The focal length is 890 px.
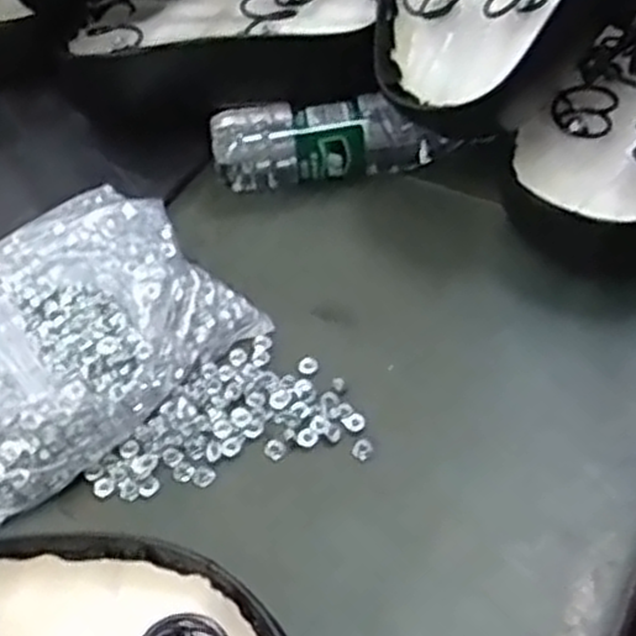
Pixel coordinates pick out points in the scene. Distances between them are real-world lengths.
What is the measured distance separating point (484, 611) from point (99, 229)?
1.192 feet

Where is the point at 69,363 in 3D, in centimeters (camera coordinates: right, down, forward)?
(-15.7, 2.9, 55.8)

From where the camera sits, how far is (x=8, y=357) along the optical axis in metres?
0.54

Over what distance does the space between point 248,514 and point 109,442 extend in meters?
0.10

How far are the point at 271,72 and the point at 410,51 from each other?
10.7 cm

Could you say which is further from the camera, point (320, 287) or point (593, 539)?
point (320, 287)

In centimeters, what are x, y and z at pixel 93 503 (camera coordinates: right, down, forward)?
(-14.0, 11.5, 54.9)

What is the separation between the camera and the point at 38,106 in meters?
0.80

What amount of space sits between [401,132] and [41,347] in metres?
0.32

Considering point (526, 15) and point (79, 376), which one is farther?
point (526, 15)

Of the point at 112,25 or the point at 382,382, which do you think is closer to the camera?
the point at 382,382

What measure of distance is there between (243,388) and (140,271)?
10.5 cm

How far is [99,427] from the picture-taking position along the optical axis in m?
0.54

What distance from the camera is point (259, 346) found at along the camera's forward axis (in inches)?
24.27

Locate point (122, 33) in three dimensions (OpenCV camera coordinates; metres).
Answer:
(-0.159, -0.231, 0.716)

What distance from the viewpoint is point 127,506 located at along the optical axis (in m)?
0.54

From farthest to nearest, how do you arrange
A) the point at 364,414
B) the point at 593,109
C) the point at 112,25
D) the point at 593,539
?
the point at 112,25, the point at 593,109, the point at 364,414, the point at 593,539

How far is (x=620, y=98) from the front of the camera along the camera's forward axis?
63.5 cm

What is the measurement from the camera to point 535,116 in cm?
66.3

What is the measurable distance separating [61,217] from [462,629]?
1.306ft

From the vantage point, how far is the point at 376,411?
0.57 metres

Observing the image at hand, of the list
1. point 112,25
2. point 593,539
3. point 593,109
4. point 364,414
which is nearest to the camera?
point 593,539

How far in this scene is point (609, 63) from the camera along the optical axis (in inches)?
25.09
